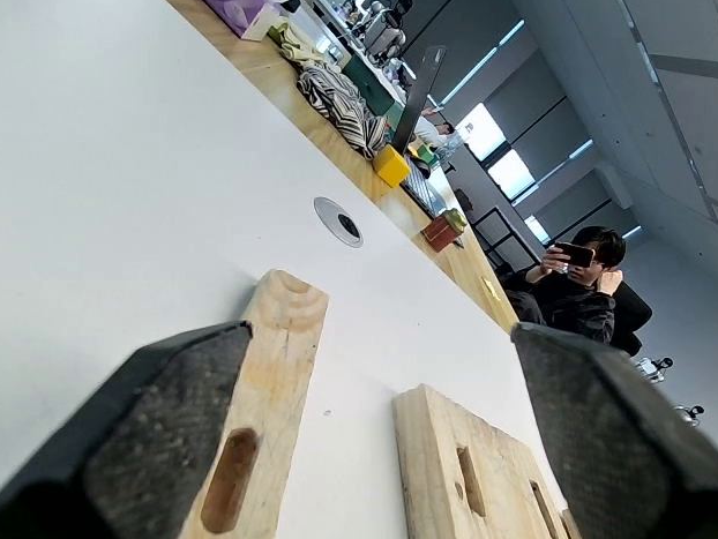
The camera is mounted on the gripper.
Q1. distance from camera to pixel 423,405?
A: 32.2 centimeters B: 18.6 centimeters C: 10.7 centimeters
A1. B: 18.6 centimeters

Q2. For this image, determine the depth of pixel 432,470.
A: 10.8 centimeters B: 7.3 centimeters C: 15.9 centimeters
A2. C: 15.9 centimeters

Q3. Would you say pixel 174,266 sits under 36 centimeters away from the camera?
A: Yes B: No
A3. A: Yes

